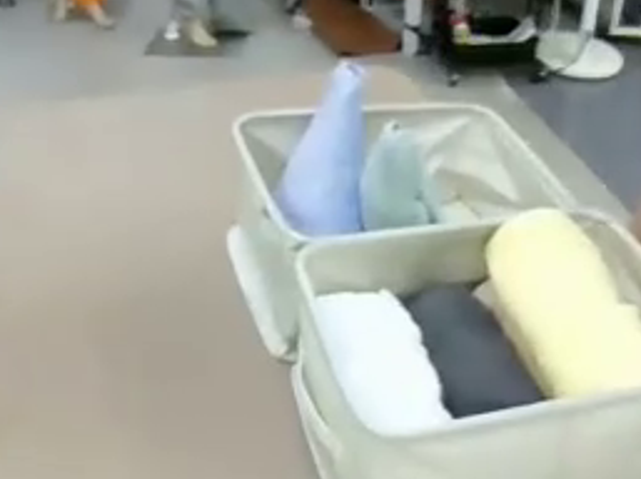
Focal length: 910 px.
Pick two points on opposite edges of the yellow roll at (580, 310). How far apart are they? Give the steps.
Physical size ≈ 9.0 cm
Endpoints: (522, 355), (613, 285)
Size in pixels = √((613 - 522)² + (355 - 285)²) = 115 px
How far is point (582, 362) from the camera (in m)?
0.63
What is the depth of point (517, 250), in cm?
71.1
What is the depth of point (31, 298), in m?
0.87
